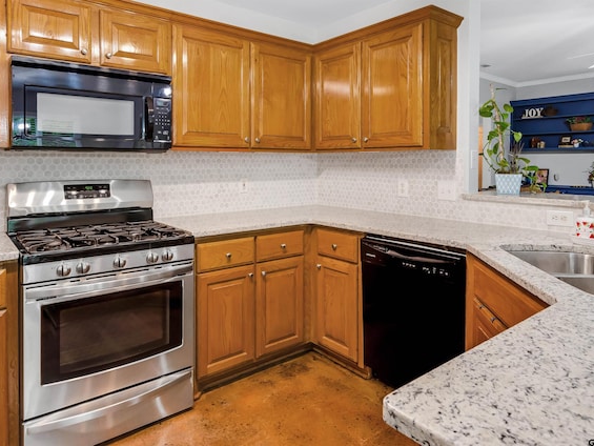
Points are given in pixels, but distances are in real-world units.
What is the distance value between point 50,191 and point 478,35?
106 inches

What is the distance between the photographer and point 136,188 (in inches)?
108

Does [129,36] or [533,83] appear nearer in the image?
[129,36]

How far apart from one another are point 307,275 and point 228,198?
2.62 ft

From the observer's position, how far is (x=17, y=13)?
209cm

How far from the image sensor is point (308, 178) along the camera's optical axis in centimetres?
377

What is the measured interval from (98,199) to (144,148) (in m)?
0.41

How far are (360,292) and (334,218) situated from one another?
1.74 feet

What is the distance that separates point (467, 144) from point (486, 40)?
2316 millimetres

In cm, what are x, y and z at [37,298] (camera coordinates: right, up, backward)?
(-108, -31, -189)

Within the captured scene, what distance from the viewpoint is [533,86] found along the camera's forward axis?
7.50 m

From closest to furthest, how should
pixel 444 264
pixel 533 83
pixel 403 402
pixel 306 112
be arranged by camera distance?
1. pixel 403 402
2. pixel 444 264
3. pixel 306 112
4. pixel 533 83

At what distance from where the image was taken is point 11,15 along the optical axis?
208cm

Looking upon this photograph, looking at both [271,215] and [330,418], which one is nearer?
[330,418]

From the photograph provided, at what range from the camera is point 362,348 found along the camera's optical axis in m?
2.76

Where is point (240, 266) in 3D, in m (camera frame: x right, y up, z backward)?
(-0.33, -0.25, -2.64)

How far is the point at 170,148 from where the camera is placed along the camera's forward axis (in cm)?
262

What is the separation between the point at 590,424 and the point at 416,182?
2554 millimetres

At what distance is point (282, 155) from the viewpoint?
3574mm

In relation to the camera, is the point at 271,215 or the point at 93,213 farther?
the point at 271,215

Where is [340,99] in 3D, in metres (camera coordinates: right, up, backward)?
(0.29, 0.84, -3.15)

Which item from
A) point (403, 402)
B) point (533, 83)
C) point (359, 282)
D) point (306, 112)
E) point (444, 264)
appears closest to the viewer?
point (403, 402)

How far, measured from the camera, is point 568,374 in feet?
2.67
